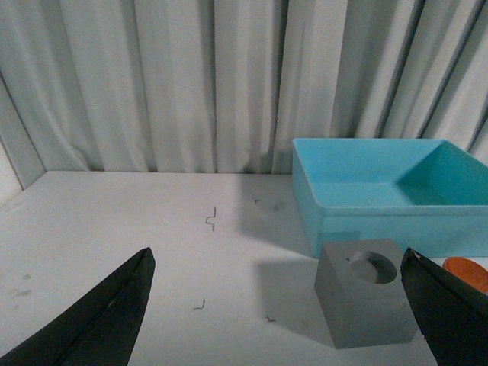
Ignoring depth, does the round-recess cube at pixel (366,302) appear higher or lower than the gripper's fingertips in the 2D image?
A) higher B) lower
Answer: B
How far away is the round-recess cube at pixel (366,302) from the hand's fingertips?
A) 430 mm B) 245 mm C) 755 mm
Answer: B
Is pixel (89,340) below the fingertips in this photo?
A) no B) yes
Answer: B
